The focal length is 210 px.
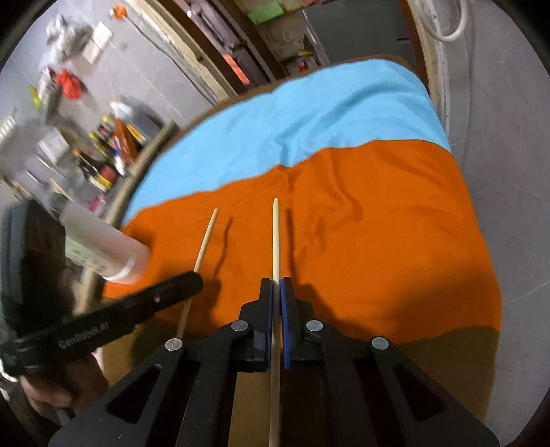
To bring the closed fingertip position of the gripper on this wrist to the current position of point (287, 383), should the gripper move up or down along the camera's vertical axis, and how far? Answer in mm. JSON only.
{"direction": "down", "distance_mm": 52}

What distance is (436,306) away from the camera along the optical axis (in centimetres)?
8.3

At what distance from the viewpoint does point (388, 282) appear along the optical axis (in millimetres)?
105

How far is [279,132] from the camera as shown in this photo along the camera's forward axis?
0.214 meters

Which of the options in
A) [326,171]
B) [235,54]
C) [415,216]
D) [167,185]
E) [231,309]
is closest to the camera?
[415,216]

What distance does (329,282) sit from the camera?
12.4 centimetres

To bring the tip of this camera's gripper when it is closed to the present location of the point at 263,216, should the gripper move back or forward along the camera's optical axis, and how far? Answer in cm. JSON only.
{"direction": "forward", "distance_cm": 4.8}

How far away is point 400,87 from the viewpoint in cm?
15.8

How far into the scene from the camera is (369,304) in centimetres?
10.4

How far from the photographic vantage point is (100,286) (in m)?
0.410

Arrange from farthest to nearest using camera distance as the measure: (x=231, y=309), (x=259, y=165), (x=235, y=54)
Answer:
(x=235, y=54) → (x=259, y=165) → (x=231, y=309)

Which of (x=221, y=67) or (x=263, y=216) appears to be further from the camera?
(x=221, y=67)

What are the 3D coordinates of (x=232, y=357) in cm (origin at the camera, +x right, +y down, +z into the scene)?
(-1.4, 4.6, 6.5)

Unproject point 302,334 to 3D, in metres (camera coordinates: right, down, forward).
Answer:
(0.012, 0.042, 0.076)

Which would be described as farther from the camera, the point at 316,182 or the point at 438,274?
the point at 316,182

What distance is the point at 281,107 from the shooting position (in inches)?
9.01

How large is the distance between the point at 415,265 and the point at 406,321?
0.033 meters

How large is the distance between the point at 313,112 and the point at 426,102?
13.2 centimetres

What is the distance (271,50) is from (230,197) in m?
1.843

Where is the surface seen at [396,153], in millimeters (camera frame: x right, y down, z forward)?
(100, -62, 142)

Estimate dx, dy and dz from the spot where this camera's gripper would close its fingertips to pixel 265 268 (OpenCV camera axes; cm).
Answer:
(-0.6, -0.9, 2.2)

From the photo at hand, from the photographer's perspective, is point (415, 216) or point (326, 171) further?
point (326, 171)

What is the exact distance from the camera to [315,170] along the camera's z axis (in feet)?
0.569

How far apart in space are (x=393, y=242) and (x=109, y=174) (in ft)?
3.316

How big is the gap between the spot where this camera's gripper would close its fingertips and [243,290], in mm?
31

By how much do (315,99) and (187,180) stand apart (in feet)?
0.650

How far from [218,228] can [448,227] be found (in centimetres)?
19.2
